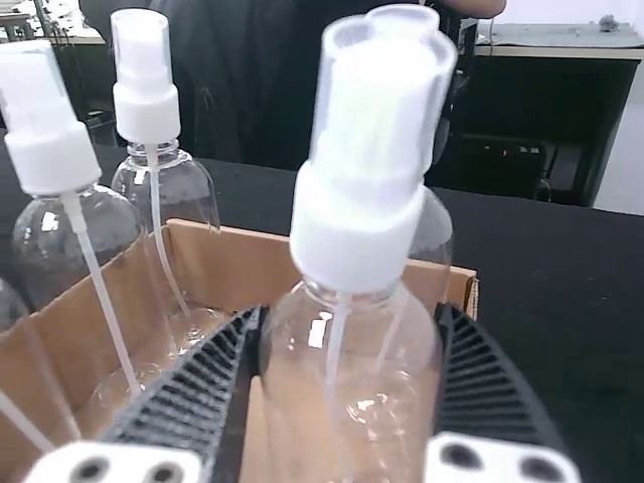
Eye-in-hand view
**Estimate how far from the lens the surface at x=224, y=117 is. Measure in inches.**
I'd estimate 24.3 inches.

**What's the camera depth reading for the surface at x=40, y=185 in inches?**
The camera is 5.2 inches from the surface at x=40, y=185.

**Depth of the surface at x=245, y=37 from the viewer in inches?**
Roughly 22.4 inches from the viewpoint.

**Estimate how far from the lens the surface at x=27, y=123 is. Measure in inches.**
Somewhere near 4.9 inches.

